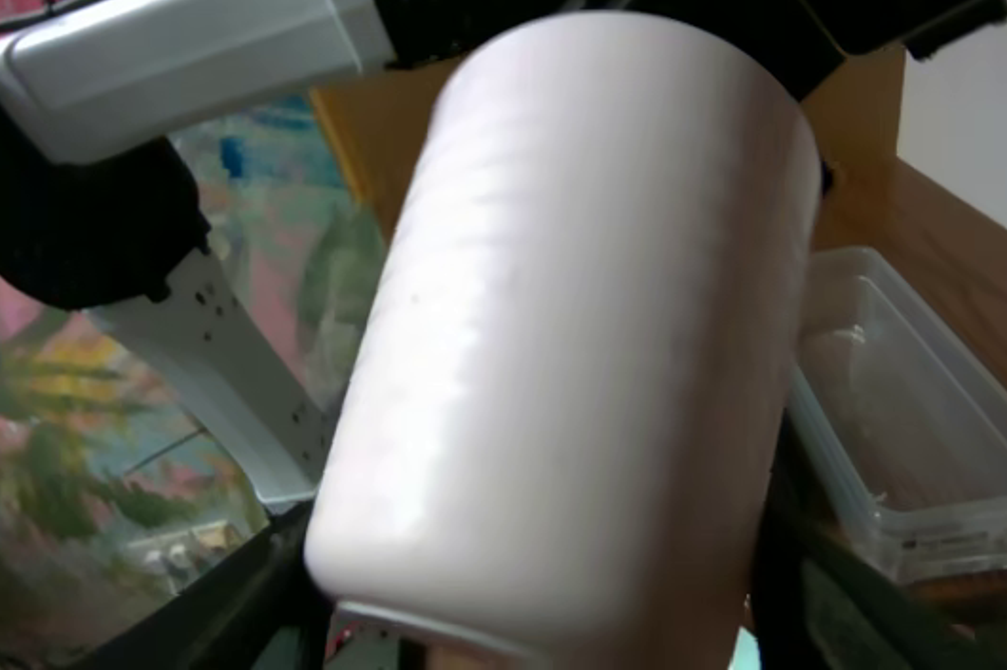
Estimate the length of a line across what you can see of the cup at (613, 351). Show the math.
Physical span: about 5.7 cm
Edge pixels: (381, 288), (783, 397)
Span in pixels = sqrt((783 - 381)^2 + (397 - 288)^2) = 417 px
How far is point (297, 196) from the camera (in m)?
0.94
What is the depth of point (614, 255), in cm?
7.2
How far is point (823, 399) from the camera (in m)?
0.61
